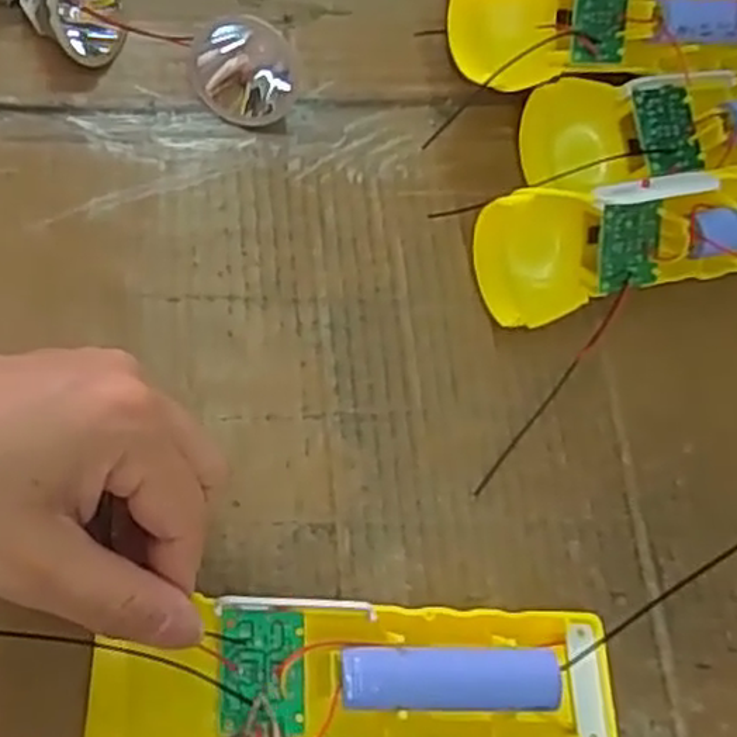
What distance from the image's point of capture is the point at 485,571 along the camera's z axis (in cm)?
31.5

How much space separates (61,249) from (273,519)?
5.00 inches

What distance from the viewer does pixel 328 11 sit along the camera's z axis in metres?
0.366

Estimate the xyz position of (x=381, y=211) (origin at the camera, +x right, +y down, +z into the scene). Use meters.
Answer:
(0.005, -0.062, 0.352)

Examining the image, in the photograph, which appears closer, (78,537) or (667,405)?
(78,537)

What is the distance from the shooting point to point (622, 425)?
0.338 metres

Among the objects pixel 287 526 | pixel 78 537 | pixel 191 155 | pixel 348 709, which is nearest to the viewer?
pixel 78 537

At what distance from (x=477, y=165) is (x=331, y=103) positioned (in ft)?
0.211

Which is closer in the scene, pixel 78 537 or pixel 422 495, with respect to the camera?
pixel 78 537

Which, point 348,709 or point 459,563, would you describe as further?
point 459,563

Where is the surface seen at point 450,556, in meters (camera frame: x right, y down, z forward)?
(0.027, 0.063, 0.315)

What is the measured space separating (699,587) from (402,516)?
0.102 metres

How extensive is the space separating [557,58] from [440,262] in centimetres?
8.5

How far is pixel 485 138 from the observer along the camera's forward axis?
0.367 meters

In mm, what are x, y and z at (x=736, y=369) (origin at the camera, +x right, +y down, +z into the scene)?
(135, -1, 351)

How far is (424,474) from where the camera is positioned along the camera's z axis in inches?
12.65

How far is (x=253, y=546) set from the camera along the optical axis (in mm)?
306

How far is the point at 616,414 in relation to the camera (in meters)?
0.339

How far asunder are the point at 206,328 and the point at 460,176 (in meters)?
0.121

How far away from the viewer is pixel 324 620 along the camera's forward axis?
0.282 meters

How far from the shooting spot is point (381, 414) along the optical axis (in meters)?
0.327

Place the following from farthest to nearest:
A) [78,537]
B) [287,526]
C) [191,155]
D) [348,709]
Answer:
[191,155] → [287,526] → [348,709] → [78,537]

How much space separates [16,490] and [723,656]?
0.235m
